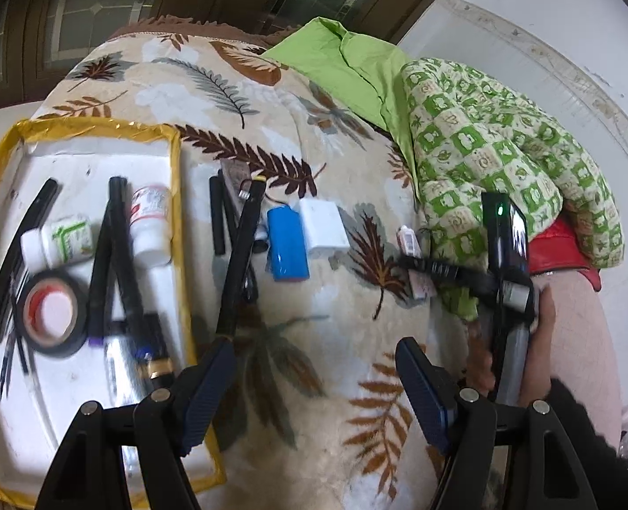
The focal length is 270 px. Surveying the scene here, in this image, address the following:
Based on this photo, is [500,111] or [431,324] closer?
[431,324]

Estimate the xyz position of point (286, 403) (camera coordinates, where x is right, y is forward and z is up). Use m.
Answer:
(-0.021, 0.187, -0.114)

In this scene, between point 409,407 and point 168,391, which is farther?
point 409,407

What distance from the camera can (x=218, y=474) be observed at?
116 millimetres

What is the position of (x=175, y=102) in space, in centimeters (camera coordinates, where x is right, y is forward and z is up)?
(-17.5, 27.6, 19.6)

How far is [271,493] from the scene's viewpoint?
0.14 metres

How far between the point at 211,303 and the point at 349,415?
0.15 m

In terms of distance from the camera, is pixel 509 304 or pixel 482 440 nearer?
pixel 482 440

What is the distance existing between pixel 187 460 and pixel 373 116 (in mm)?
540

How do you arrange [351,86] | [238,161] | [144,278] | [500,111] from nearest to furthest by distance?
[144,278] < [238,161] < [500,111] < [351,86]

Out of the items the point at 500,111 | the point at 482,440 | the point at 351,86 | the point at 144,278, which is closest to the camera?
the point at 482,440

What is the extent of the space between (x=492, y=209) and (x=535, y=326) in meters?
0.11

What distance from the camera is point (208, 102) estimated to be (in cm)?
30.4

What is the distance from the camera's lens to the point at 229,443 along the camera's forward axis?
0.496ft

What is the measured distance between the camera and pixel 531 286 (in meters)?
0.16

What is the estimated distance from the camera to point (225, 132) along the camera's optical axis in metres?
0.29

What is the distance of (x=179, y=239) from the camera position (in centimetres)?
17.1

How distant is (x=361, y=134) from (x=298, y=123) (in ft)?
0.40

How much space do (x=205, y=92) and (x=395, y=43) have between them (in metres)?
1.02

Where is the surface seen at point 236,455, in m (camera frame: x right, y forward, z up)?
(-0.055, 0.149, -0.140)

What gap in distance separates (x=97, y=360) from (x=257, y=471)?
5.39 inches

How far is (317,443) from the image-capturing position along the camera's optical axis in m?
0.18

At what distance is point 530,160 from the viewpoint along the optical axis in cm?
30.4
